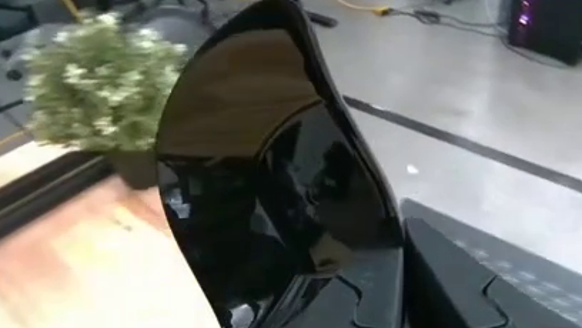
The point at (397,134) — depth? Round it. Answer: 7 feet from the camera.
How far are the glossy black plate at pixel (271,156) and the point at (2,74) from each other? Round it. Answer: They're about 11 feet apart.
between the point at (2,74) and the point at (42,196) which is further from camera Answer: The point at (2,74) lies farther out.
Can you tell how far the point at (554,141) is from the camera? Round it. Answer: Its depth is about 6 feet.
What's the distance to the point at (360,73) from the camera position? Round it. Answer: About 9 feet from the camera.
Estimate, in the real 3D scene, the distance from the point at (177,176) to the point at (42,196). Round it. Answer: Roughly 2 feet.
